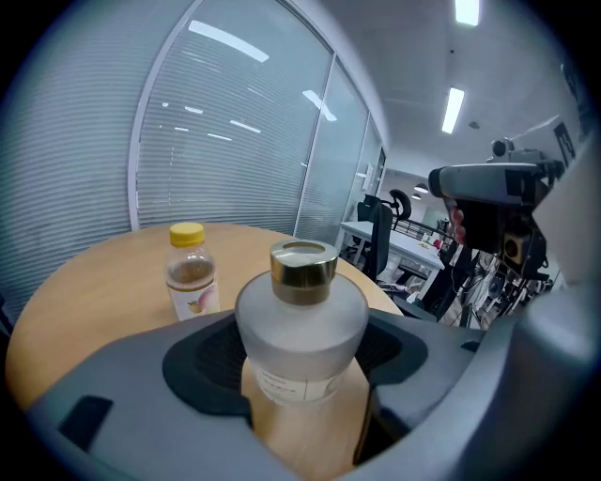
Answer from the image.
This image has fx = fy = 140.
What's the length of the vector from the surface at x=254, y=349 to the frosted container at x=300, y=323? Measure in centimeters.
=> Around 3.5 centimeters.
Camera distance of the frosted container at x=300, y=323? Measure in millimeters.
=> Its depth is about 72 millimeters.
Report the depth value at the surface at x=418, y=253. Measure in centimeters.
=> It's roughly 96.5 centimeters from the lens.
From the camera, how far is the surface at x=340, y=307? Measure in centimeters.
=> Estimated at 8.0 centimeters.
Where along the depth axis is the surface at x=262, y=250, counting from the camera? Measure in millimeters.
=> Looks like 507 millimeters.
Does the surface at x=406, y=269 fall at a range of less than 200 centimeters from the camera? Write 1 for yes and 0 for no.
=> 1
